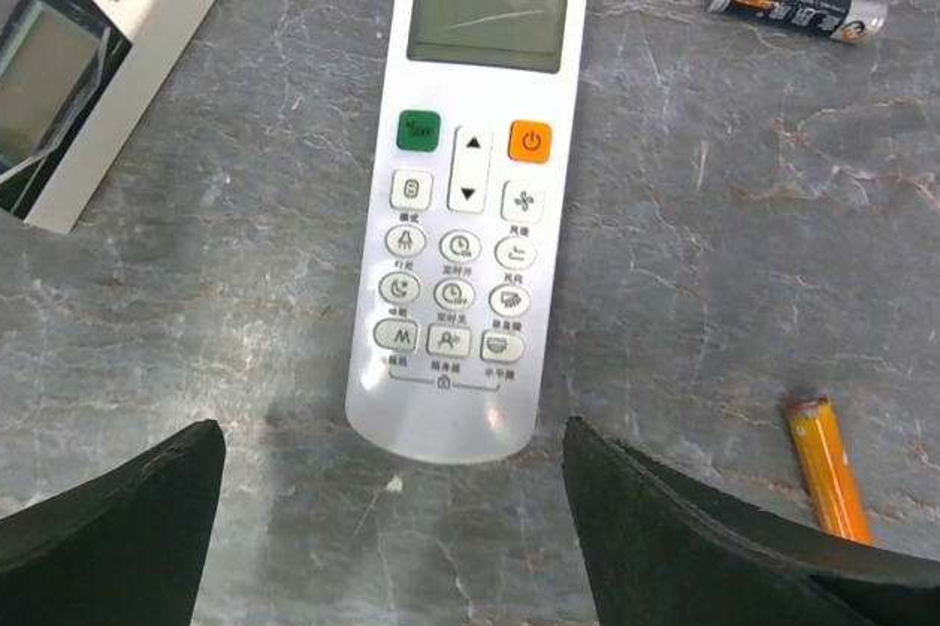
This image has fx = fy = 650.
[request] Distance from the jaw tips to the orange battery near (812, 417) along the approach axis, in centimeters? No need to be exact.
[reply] about 1 centimeter
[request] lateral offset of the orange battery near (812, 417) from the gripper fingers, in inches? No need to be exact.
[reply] right 4 inches
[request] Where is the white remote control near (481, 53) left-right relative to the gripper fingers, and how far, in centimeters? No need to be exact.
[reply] right 2 centimeters
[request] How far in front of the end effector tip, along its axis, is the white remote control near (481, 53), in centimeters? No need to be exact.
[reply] about 7 centimeters
